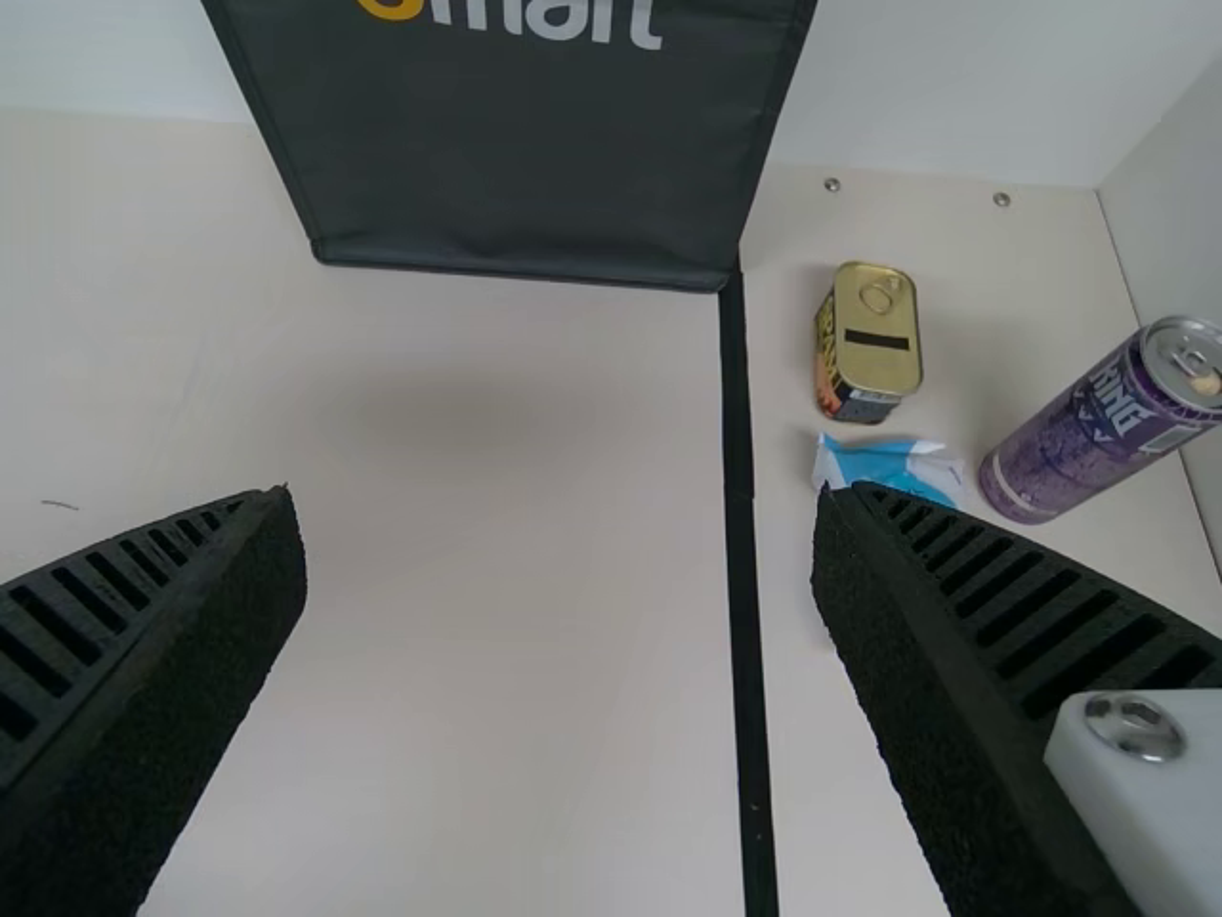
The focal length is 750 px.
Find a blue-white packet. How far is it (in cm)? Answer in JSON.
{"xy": [913, 467], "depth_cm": 43.7}
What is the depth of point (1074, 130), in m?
0.565
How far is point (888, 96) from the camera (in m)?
0.547
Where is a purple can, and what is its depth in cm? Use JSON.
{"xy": [1152, 396], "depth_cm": 35.3}
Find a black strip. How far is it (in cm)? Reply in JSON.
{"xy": [732, 306], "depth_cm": 53.5}
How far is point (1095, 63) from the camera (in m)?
0.517
